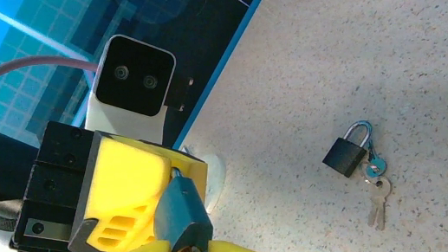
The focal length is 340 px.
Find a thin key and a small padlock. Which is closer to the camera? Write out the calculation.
Thin key: pixel (382, 188), depth ≈ 25.7 cm
Small padlock: pixel (345, 154), depth ≈ 29.2 cm
Depths: 25.7 < 29.2
Closer to the camera: thin key
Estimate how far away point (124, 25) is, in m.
0.715
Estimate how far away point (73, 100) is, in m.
0.717
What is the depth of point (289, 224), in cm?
32.8
